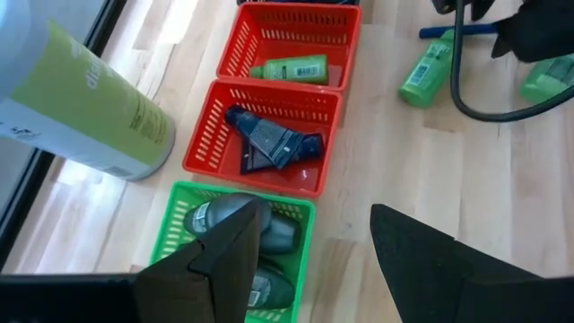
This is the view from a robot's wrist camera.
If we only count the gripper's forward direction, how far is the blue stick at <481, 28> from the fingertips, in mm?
285 mm
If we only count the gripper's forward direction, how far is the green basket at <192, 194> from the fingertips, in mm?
185 mm
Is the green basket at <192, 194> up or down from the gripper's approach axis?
Down
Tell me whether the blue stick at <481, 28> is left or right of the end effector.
Right
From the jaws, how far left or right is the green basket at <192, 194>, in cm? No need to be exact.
12 cm to the left
